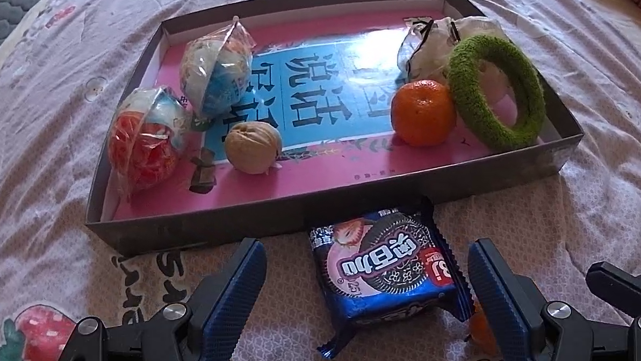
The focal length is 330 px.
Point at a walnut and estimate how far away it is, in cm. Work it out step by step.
Position in the image: (253, 139)
Edges: (253, 121), (253, 174)
Size in pixels = 174 - 121 = 53 px
Actual size ≈ 3.0 cm
Depth = focal length · actual size / size in pixels = 330 · 3.0 / 53 = 18.7 cm
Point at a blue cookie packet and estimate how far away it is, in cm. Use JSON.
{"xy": [387, 271], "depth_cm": 13.2}
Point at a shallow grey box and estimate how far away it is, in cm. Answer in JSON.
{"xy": [333, 212], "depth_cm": 15.9}
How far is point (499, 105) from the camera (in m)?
0.23
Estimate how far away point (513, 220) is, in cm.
18.0
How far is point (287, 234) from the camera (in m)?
0.17
